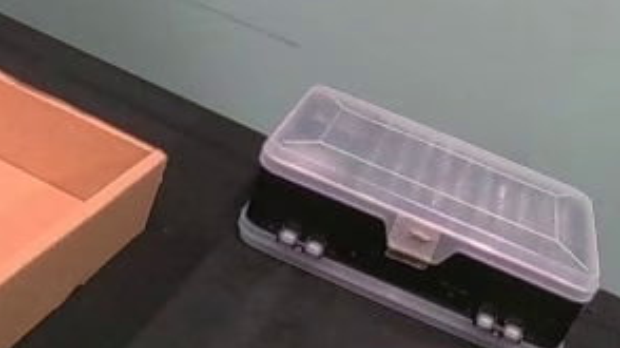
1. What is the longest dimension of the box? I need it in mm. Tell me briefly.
Roughly 151 mm at its longest.
